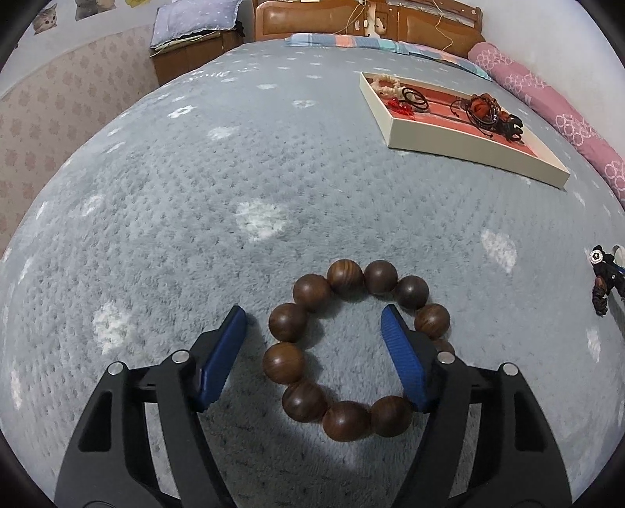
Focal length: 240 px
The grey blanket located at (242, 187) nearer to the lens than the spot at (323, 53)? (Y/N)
Y.
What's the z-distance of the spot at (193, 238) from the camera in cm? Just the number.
14.7
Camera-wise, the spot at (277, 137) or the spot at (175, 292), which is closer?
spot at (175, 292)
